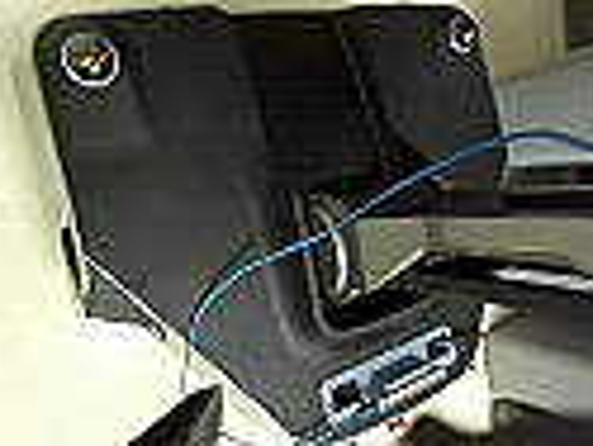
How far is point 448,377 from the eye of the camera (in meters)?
0.610

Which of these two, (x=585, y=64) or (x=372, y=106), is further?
(x=585, y=64)

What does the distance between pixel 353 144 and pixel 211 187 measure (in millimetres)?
228

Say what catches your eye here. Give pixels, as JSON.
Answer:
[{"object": "blue cable", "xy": [362, 206]}]

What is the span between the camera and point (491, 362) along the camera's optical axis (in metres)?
1.190

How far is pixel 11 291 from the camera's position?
0.652 metres

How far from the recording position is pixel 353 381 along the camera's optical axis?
532 mm

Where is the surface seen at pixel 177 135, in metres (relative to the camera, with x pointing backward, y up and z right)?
(-0.465, 0.096, -0.129)

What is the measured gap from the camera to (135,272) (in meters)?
0.435

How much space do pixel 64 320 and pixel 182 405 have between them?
26.41 inches

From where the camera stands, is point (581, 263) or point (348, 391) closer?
point (581, 263)

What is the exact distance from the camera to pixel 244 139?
19.37 inches

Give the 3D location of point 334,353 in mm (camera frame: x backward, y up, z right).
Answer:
(-520, -157, 45)

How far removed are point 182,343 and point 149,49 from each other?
317 millimetres

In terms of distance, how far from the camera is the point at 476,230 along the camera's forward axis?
1.123 ft

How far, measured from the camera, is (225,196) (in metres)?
0.477

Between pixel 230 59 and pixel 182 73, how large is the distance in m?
0.059

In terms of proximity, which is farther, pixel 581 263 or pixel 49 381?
pixel 49 381
